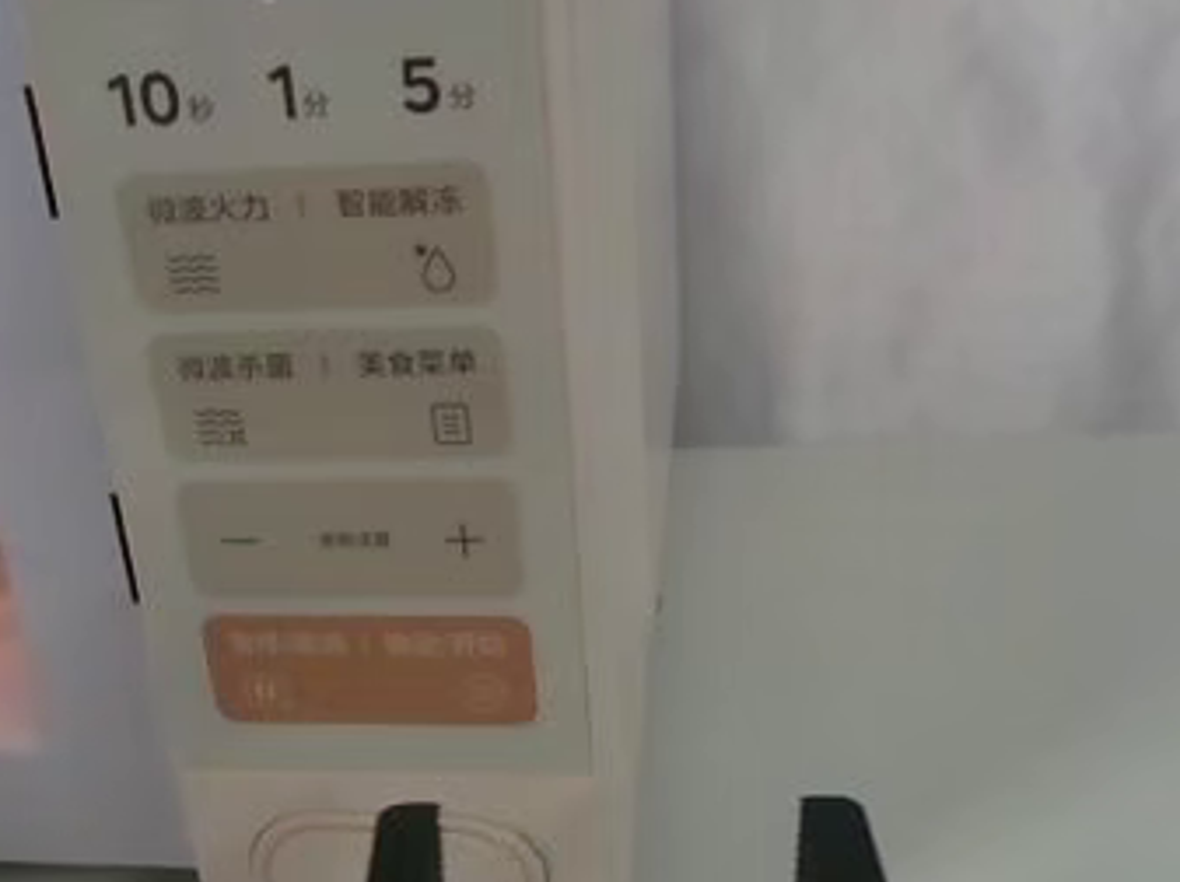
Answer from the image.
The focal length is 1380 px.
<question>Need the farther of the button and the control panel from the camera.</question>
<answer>the button</answer>
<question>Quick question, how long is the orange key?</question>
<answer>approx. 5.9 centimeters</answer>
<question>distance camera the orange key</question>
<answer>approx. 24.0 centimeters</answer>
